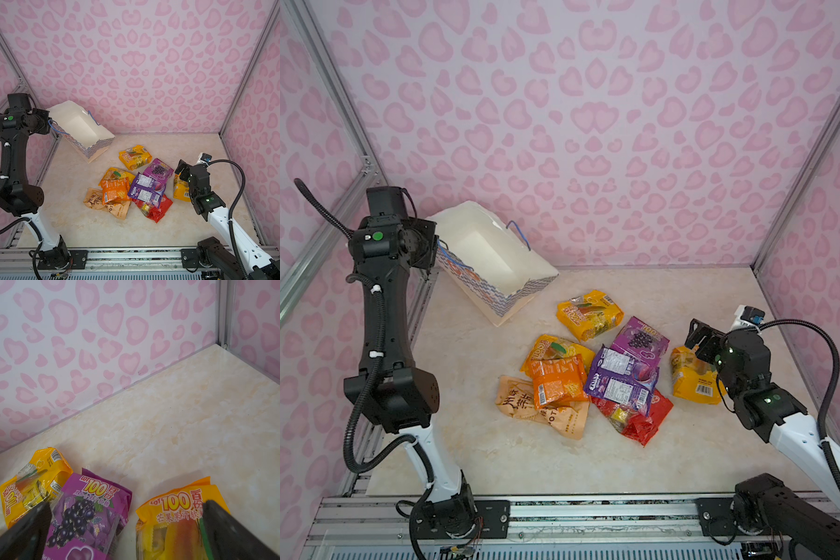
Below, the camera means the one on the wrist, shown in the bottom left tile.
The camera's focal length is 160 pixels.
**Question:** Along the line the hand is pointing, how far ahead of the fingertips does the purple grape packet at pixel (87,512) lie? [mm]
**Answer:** Approximately 102mm.

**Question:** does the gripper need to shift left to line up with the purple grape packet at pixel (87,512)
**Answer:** Yes.

